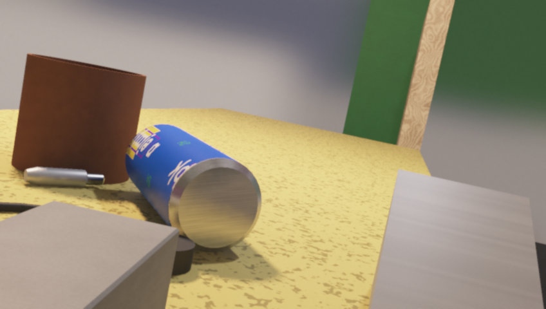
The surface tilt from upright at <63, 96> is 0 deg.
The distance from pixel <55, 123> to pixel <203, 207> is 16 centimeters.
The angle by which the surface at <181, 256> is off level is 90 deg.
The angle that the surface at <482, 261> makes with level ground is 27 deg.
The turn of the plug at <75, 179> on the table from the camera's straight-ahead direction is 51 deg.
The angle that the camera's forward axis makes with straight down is 83 deg.
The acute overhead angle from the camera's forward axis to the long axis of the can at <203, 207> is 26 deg.
